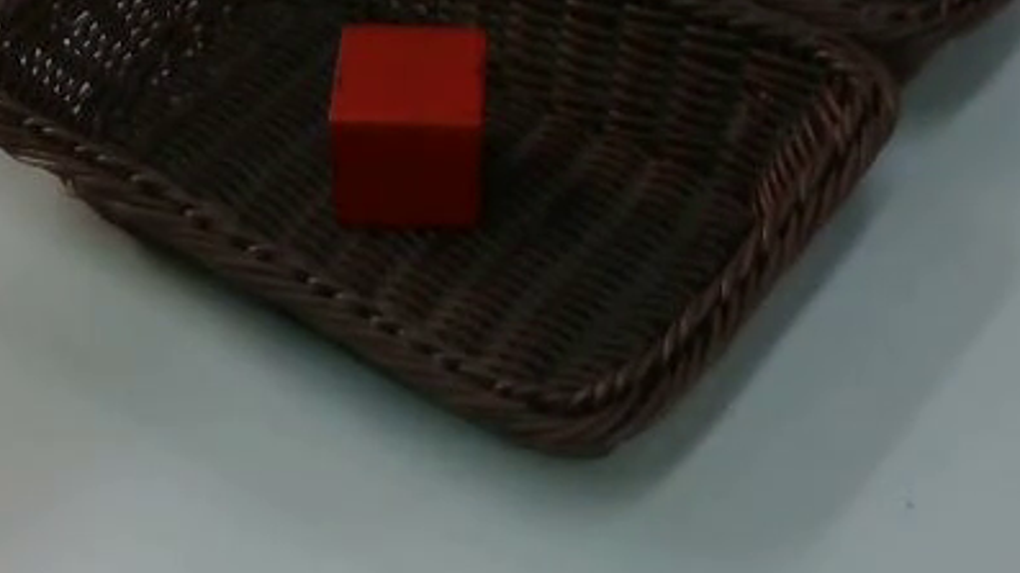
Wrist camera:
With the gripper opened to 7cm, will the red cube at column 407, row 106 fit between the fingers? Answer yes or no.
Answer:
yes
